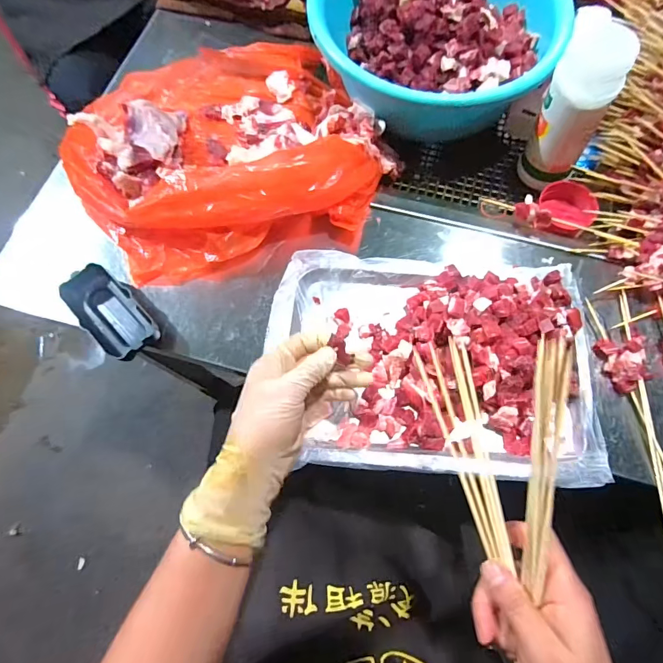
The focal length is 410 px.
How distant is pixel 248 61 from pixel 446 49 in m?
0.25

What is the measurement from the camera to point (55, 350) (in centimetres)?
106.6

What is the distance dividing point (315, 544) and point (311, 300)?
0.869 ft

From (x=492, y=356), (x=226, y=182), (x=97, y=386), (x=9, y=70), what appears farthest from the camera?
(x=9, y=70)

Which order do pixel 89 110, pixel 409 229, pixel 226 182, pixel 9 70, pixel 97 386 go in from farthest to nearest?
pixel 9 70, pixel 97 386, pixel 89 110, pixel 409 229, pixel 226 182

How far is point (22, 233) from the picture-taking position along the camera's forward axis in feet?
1.70

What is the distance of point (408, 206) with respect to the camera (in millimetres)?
477

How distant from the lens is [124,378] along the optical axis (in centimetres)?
101.9

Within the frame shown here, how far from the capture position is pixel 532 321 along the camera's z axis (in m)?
0.35

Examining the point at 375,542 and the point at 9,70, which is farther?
the point at 9,70

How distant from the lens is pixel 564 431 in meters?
0.36

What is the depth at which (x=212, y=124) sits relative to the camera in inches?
20.78

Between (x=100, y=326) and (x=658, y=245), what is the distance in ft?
1.91

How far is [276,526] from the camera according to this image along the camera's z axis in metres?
0.42

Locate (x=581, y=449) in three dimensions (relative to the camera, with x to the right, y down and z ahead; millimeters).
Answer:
(229, 107, 343)

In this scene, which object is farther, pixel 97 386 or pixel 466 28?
pixel 97 386

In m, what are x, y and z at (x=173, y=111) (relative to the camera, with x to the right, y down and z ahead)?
(-0.189, -0.269, 0.535)

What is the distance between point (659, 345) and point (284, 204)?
409mm

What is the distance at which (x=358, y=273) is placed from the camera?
42.9 cm

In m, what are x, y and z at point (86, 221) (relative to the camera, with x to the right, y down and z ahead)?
(-0.303, -0.136, 0.556)

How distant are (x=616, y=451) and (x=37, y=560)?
1082mm

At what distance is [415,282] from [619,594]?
0.41m

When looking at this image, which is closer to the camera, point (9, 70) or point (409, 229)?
point (409, 229)
